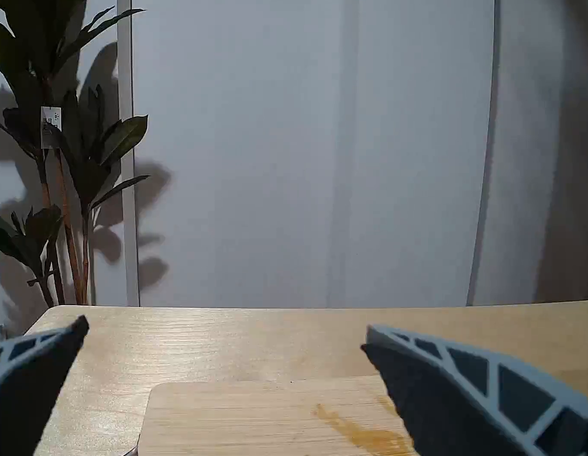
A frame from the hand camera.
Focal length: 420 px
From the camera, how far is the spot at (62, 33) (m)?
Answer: Approximately 1.07 metres.
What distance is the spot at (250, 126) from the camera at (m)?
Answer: 1.57 metres from the camera.
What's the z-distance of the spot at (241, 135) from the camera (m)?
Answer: Around 1.58 metres.
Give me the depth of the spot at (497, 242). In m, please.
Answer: Close to 1.85 metres.
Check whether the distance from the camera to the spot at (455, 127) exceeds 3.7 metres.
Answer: no
